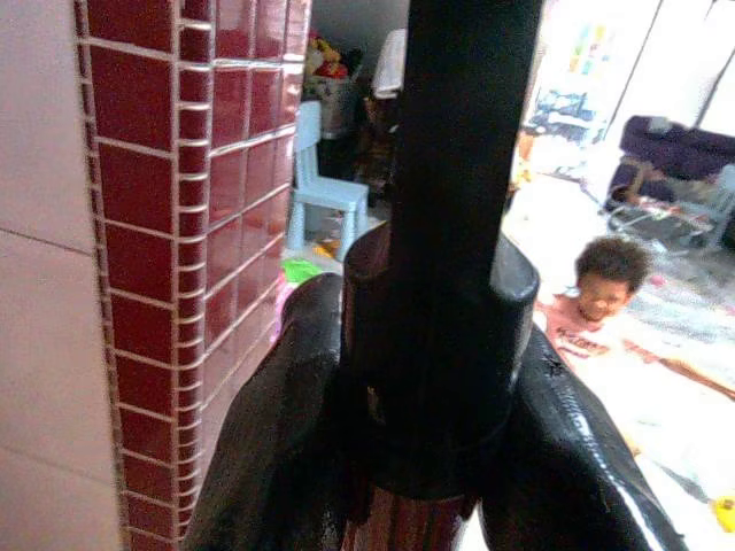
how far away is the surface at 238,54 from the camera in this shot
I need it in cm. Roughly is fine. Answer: 28 cm.
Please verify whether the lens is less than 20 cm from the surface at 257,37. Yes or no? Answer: No.
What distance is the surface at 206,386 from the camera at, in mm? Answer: 361 mm.
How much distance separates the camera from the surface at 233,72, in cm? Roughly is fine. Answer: 28 cm.
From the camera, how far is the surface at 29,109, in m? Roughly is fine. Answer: 0.27 m.
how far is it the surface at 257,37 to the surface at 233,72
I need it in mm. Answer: 33 mm.
